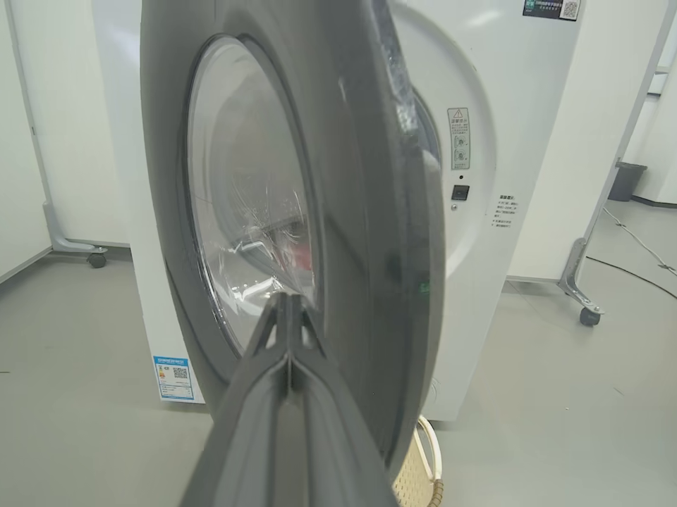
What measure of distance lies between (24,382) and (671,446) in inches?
50.72

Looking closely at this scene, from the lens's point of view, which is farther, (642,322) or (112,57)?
(642,322)

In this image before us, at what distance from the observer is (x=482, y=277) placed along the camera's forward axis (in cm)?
51.2

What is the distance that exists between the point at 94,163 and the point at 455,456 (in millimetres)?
1158

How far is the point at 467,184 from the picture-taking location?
472 mm

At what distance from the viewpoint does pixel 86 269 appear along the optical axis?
106.4cm

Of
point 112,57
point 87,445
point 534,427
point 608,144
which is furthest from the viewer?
point 608,144

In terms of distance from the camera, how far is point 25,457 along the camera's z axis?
485 mm

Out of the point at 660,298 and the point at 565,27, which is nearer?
the point at 565,27

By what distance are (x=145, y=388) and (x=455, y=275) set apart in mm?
625

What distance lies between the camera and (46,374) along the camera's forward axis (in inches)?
25.53

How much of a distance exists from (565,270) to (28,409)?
4.788 feet

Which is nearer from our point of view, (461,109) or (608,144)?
(461,109)

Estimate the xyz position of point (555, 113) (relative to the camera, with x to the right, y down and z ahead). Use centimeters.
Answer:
(25.3, -16.5, 42.3)

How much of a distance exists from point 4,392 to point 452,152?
92.1 cm

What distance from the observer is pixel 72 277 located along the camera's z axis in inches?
39.60

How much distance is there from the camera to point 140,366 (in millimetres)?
709

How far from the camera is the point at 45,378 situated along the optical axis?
638 mm

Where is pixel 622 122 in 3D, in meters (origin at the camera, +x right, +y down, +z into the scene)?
(0.747, -0.346, 0.960)

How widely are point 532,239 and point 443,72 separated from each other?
0.86 metres

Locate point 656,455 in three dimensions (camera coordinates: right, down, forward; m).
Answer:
(0.582, 0.371, 0.665)

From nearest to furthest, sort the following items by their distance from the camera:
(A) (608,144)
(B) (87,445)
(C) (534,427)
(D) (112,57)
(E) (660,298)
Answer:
1. (D) (112,57)
2. (B) (87,445)
3. (C) (534,427)
4. (A) (608,144)
5. (E) (660,298)

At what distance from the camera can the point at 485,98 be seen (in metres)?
0.41
